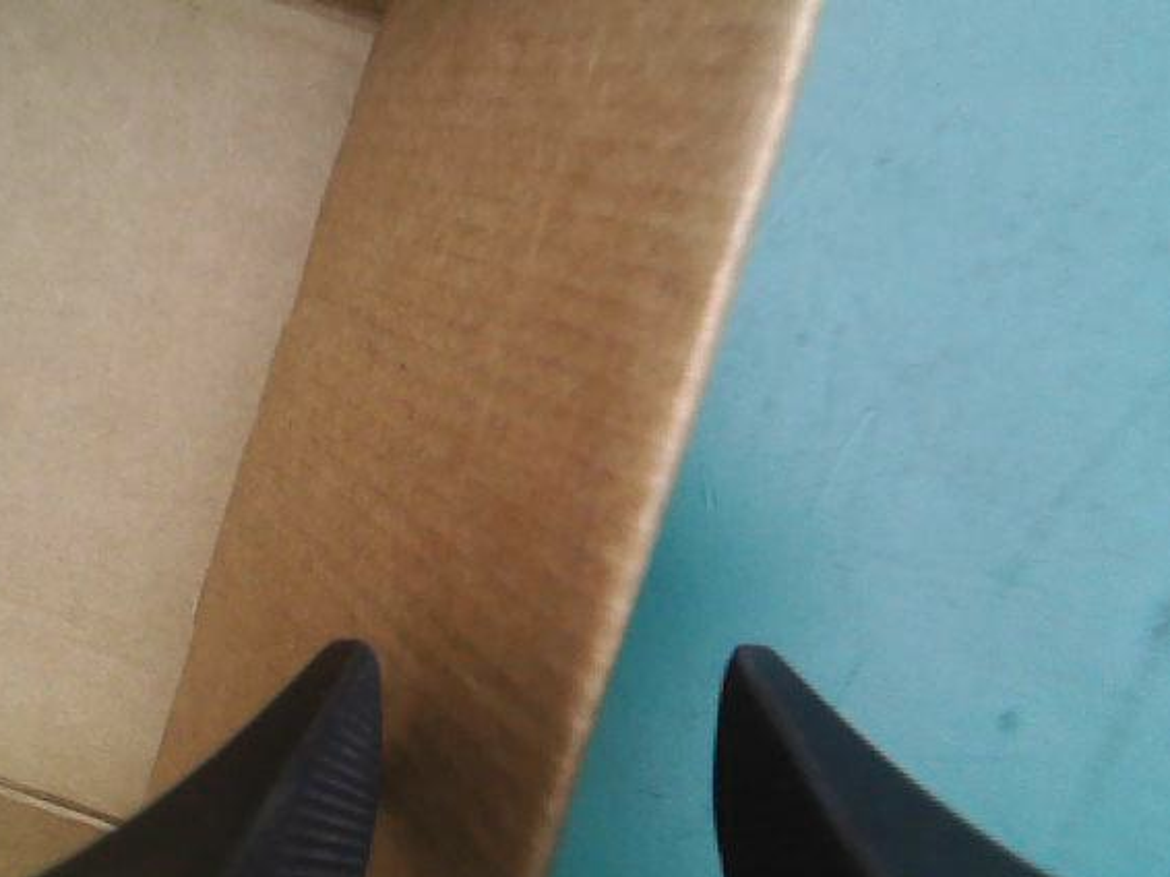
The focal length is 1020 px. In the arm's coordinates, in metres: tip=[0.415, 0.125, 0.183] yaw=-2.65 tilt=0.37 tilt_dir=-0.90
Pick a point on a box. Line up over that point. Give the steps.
Box: at (151, 495)
Where the gripper would land: (548, 717)
Gap right in the picture ≈ -0.088 m
Gap up in the picture ≈ 0.021 m
Picture right, in the arm's axes = (cos(yaw), sin(yaw)) = (cos(-2.65), sin(-2.65)) = (-0.882, -0.472)
Picture up, in the arm's axes = (-sin(yaw), cos(yaw)) = (0.472, -0.882)
Move = gap right · picture right + gap up · picture up = -0.088 · (-0.882, -0.472) + 0.021 · (0.472, -0.882) = (0.088, 0.023) m
Goal = tip + move = (0.415, 0.125) + (0.088, 0.023) = (0.503, 0.148) m
Distance to move = √(0.088² + 0.023²) = 0.091 m
Lined up before moving (within 0.02 m)? 0.091 ≥ 0.02, so no
